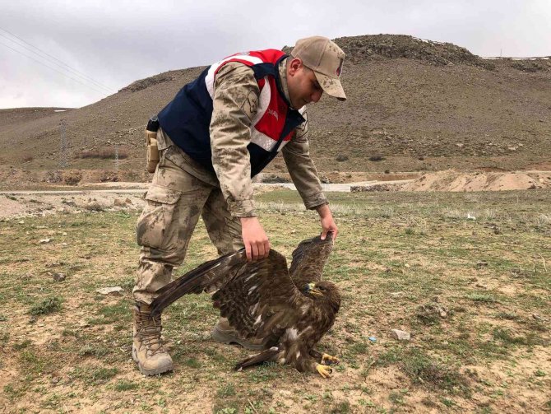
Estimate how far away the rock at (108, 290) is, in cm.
469.3
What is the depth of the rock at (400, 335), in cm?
351.4
